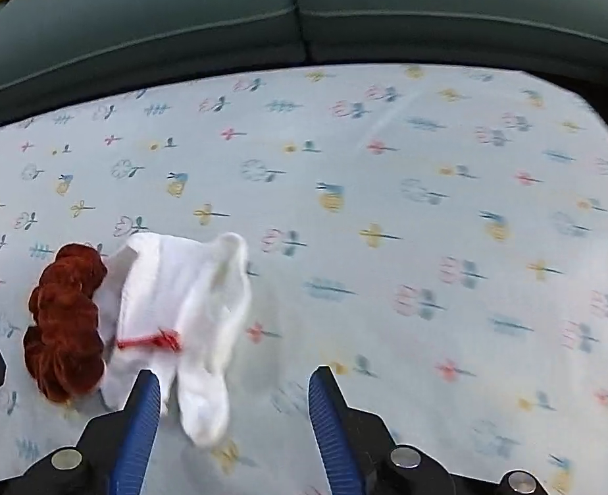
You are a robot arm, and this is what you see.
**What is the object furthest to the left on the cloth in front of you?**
A reddish-brown velvety scrunchie

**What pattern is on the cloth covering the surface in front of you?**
It has small, colourful sketched flowers and leaves on a pale background.

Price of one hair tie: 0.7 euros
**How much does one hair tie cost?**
0.7 euros

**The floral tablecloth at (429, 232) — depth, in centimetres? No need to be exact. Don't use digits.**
Twenty-two centimetres.

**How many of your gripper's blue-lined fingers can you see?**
I can see two blue-lined gripper fingers.

